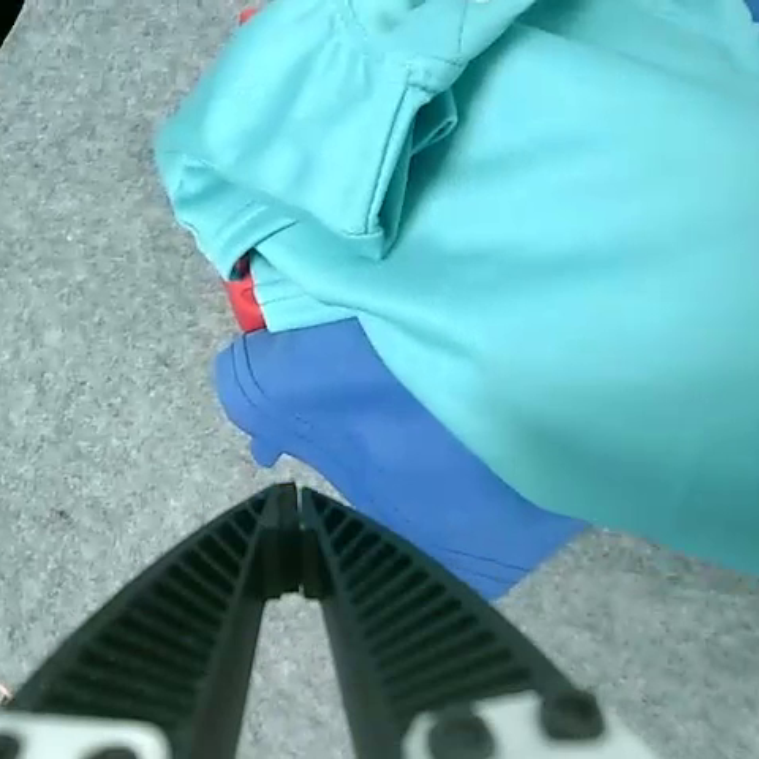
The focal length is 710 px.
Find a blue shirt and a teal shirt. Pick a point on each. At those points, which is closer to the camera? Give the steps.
Blue shirt: at (359, 429), depth ≈ 23.6 cm
Teal shirt: at (596, 269), depth ≈ 18.6 cm
Compare the depths: 18.6 < 23.6
Closer to the camera: teal shirt
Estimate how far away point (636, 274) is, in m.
0.183
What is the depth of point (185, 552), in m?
0.110
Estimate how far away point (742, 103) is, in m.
0.181
